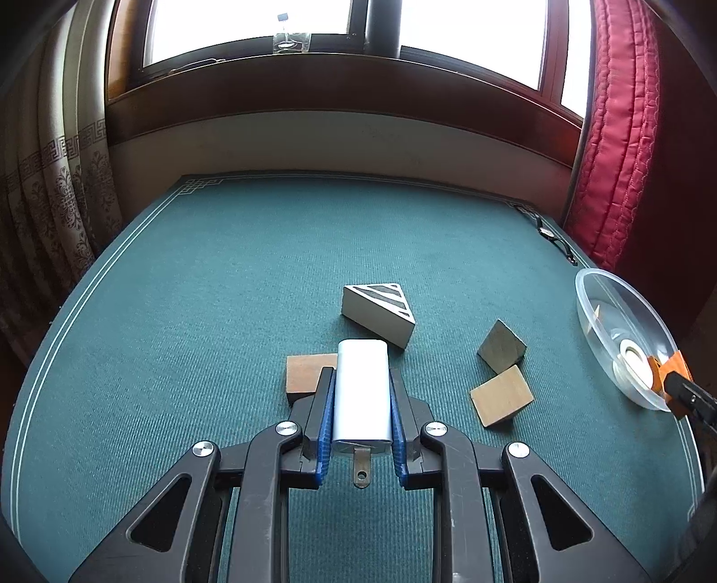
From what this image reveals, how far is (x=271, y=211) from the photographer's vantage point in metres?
0.346

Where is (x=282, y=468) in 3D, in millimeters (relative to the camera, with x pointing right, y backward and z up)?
(-22, -66, -46)

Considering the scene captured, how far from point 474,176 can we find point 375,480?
22.34 inches

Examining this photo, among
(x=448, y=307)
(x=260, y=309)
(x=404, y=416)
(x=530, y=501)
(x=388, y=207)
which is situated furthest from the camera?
(x=388, y=207)

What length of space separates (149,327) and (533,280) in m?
0.419

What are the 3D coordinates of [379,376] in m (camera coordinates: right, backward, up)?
(0.008, -0.104, -0.028)

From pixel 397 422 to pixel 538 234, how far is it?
47.4 cm

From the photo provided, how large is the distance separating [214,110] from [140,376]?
47.6 cm

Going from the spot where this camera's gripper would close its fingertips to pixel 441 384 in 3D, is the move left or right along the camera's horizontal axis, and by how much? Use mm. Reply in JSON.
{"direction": "right", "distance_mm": 59}

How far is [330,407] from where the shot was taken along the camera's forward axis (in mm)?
94

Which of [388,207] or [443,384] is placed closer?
[443,384]

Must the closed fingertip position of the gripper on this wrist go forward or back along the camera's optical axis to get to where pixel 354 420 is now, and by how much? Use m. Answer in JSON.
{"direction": "back", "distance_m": 0.040}

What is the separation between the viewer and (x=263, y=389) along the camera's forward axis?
0.168 metres

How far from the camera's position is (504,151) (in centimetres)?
45.6

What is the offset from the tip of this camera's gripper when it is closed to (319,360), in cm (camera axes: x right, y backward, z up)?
(-2.5, -4.3, -0.1)

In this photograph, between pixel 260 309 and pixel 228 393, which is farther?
pixel 260 309

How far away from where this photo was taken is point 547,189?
1.670 ft

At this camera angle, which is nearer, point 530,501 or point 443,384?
point 530,501

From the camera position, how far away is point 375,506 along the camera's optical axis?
0.122 m

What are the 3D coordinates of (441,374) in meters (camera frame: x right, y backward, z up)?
(0.060, -0.191, -0.051)

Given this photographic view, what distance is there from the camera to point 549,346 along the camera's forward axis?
0.219 meters

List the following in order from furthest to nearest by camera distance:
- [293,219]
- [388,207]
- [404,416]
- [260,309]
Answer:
[388,207]
[293,219]
[260,309]
[404,416]

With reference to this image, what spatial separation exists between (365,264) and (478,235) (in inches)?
7.57

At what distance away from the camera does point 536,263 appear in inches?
12.96

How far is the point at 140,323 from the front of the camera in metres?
0.188

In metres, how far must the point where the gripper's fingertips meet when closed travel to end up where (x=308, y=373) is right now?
0.048

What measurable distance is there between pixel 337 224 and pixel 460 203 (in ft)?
0.795
